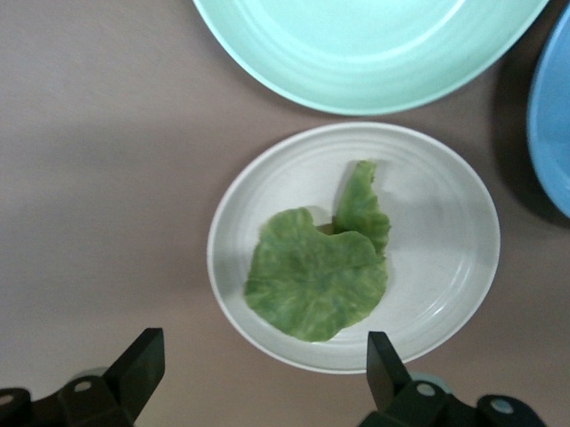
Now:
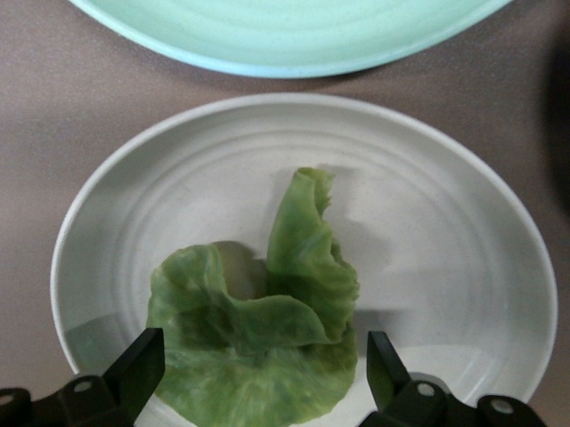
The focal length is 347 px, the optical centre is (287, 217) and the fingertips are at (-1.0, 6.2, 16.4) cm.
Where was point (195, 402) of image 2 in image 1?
[281, 315]
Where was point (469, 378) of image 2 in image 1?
[454, 287]
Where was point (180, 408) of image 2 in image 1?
[271, 320]
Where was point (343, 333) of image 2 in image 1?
[381, 258]
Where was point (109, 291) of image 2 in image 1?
[233, 240]
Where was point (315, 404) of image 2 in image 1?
[358, 312]
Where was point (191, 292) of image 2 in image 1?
[284, 238]
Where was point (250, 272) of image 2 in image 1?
[324, 224]
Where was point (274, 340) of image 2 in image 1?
[341, 263]
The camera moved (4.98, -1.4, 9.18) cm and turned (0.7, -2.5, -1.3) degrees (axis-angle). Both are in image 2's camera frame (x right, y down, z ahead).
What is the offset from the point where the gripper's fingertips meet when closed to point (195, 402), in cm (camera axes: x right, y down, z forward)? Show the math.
In image 1: (281, 315)
Lens distortion: small
Without the rotation = (281, 315) rotated by (-0.7, 2.5, 1.3) degrees = (294, 320)
Shift in x = 294 − 195 = 99 px
Pixels from centre = 294 − 287 = 7 px
Depth = (focal length × move right − pixels from centre × move ahead) / shift = (347 × 4.98 − 7 × 9.18) / 99 = (1728.06 − 64.26) / 99 = 1663.8 / 99 = 16.8 cm
Right of the camera = (x − centre x) × depth / focal length = (195 − 287) × 16.8 / 347 = -4.5 cm
Down from the camera = (y − centre y) × depth / focal length = (402 − 217) × 16.8 / 347 = 9.0 cm
From the fingertips = (right, down, depth) − fingertips = (-4.5, 9.0, 16.8) − (-1.0, 6.2, 16.4) = (-3.5, 2.8, 0.4) cm
Would closing now pinch that exact spot? no
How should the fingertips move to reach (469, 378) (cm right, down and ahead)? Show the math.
In image 1: (454, 287)
Lens distortion: small
Without the rotation = (454, 287) rotated by (-0.7, 2.5, 1.3) degrees = (472, 297)
Shift in y = 297 − 378 = -81 px
Pixels from centre = 297 − 217 = 80 px
Depth = (focal length × move down − pixels from centre × move ahead) / shift = (347 × (-1.4) − 80 × 9.18) / (-81) = (-485.8 − 734.4) / (-81) = -1220.2 / (-81) = 15.1 cm
Right of the camera = (x − centre x) × depth / focal length = (469 − 287) × 15.1 / 347 = 7.9 cm
Down from the camera = (y − centre y) × depth / focal length = (378 − 217) × 15.1 / 347 = 7.0 cm
From the fingertips = (right, down, depth) − fingertips = (7.9, 7.0, 15.1) − (-1.0, 6.2, 16.4) = (8.9, 0.8, -1.3) cm
Would closing now pinch that exact spot? no
